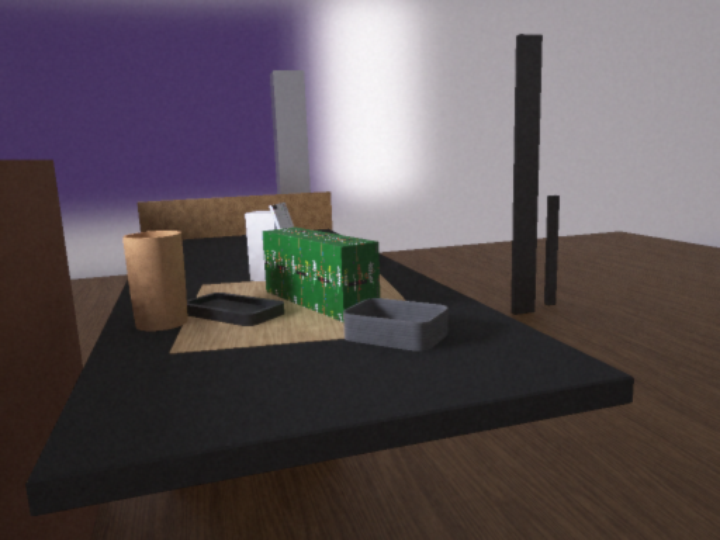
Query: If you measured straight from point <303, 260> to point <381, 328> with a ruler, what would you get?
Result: Roughly 0.21 m.
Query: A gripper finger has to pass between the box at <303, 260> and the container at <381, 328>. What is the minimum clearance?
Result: Roughly 0.02 m.
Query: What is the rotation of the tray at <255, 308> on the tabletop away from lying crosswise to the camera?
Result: Roughly 33°.
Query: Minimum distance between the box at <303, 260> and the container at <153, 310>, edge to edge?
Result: Roughly 0.15 m.
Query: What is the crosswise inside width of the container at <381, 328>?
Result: Roughly 0.08 m.
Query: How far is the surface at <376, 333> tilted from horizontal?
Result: Roughly 90°.
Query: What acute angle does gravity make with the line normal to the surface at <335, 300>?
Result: Roughly 90°.
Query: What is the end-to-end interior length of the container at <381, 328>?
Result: Roughly 0.11 m.
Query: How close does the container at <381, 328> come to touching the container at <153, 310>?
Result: Roughly 0.23 m.
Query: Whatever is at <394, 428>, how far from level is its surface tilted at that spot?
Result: Roughly 90°.
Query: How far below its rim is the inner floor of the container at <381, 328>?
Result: Roughly 0.03 m.
